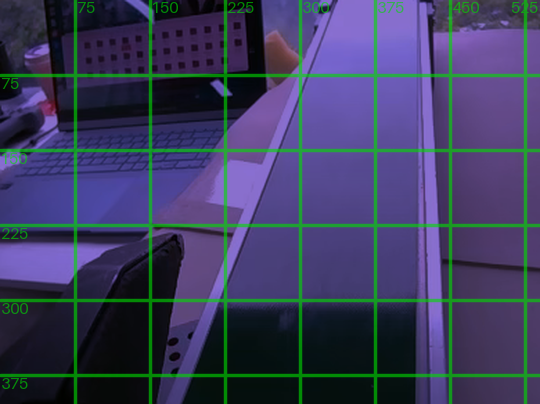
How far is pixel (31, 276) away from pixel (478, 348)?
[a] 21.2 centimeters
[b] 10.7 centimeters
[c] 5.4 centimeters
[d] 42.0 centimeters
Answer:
[d] 42.0 centimeters
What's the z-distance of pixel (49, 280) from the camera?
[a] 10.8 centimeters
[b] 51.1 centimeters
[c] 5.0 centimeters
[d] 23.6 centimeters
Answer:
[b] 51.1 centimeters
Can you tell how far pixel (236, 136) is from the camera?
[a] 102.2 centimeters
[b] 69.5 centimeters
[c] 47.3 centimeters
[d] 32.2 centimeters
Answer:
[c] 47.3 centimeters
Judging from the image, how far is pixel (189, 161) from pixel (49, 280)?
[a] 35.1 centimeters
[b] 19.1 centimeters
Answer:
[b] 19.1 centimeters
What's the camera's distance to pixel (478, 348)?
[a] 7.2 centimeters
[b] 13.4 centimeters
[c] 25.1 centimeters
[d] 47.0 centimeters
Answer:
[c] 25.1 centimeters
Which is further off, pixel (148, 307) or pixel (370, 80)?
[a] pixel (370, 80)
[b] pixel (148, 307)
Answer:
[a] pixel (370, 80)
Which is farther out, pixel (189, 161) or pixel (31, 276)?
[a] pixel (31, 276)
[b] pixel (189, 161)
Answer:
[b] pixel (189, 161)
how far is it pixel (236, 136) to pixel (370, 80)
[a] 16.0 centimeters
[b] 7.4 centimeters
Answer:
[a] 16.0 centimeters
